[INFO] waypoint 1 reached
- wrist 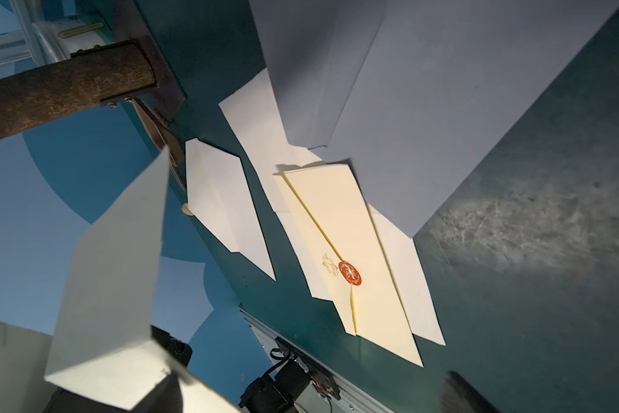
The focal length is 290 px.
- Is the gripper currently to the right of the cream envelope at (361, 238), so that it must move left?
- no
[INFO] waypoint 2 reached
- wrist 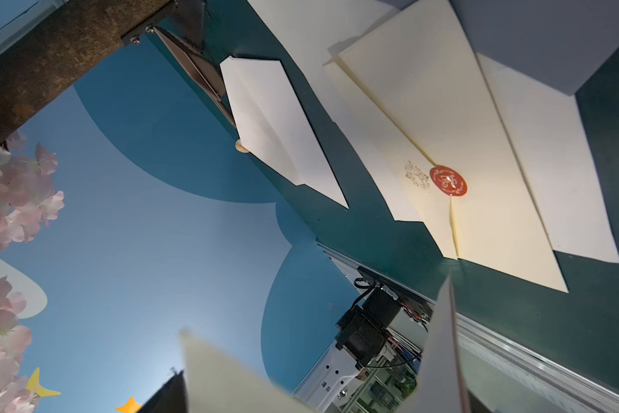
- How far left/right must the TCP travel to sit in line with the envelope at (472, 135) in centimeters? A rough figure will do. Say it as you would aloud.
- ten centimetres right
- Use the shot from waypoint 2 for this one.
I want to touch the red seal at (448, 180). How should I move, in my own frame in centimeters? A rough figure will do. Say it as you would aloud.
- eleven centimetres right / two centimetres up / fifteen centimetres forward
